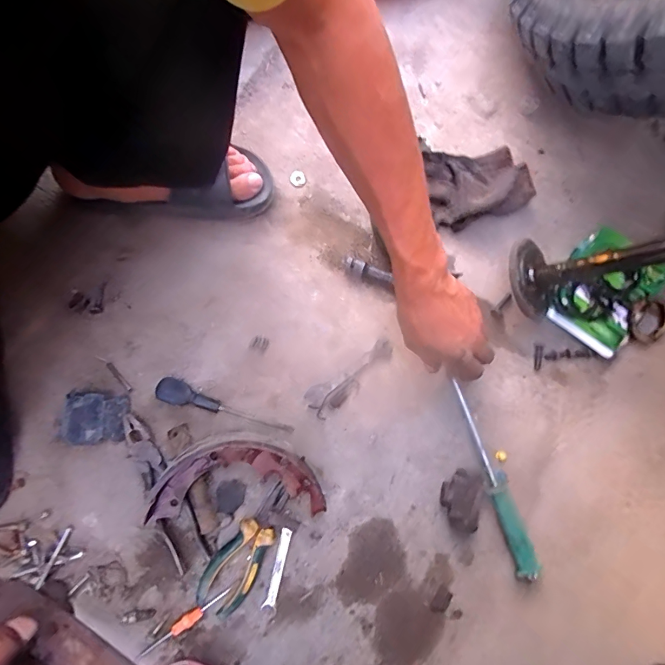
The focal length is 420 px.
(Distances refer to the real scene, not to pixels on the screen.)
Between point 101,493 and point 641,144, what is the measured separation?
0.874 meters

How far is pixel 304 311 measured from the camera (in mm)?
557

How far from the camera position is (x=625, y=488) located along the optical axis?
51.1 cm

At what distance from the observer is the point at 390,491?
51.6cm

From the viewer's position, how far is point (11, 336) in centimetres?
55.9

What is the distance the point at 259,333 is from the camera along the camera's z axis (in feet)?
1.782

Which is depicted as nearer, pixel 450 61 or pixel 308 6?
pixel 308 6

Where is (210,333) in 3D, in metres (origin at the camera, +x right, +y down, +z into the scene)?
(-0.160, 0.002, 0.547)

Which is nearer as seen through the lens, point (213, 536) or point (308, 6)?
point (308, 6)

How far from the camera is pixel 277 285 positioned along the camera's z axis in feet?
1.845

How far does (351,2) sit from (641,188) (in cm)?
51.8

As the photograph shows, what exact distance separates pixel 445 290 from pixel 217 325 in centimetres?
29.5

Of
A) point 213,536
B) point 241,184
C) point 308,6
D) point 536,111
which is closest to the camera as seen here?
point 308,6

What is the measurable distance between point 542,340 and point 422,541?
29.6cm

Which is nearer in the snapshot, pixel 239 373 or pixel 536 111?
pixel 239 373

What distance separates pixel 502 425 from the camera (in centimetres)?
53.4

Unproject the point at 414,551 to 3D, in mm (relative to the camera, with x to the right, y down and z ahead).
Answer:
(99, 264, 504)

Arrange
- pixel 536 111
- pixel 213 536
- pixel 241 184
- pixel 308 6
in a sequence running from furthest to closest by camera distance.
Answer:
pixel 536 111
pixel 241 184
pixel 213 536
pixel 308 6

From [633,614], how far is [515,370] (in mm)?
303

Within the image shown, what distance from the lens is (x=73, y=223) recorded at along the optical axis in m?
0.561

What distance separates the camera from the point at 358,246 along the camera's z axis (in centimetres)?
57.6

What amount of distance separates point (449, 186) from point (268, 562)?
1.737 ft

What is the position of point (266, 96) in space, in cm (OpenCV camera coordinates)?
(-9.6, -34.5, 61.0)
